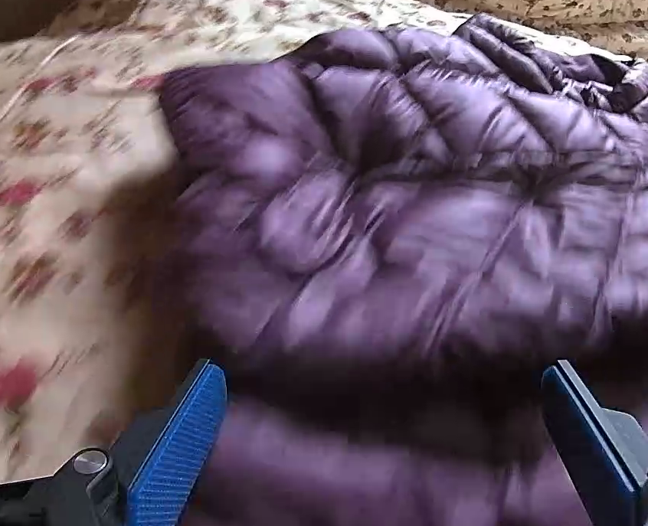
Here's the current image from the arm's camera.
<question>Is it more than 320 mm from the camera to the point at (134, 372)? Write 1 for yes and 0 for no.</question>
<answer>0</answer>
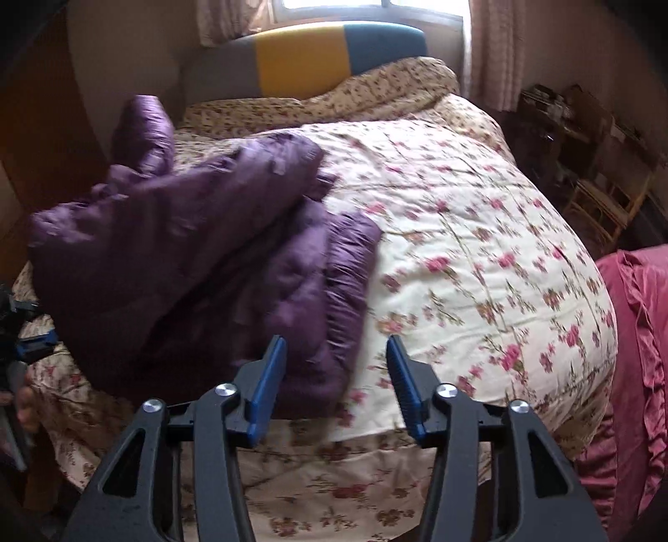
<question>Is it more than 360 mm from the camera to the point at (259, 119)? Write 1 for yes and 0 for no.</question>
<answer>1</answer>
